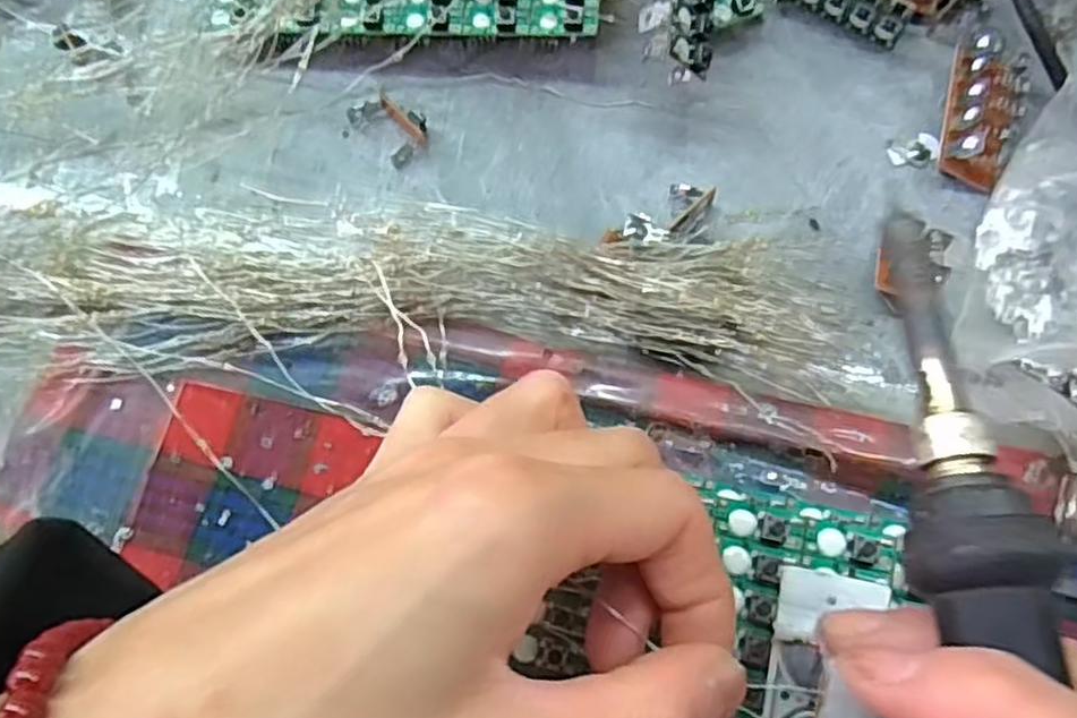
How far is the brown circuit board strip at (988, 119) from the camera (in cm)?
25.8
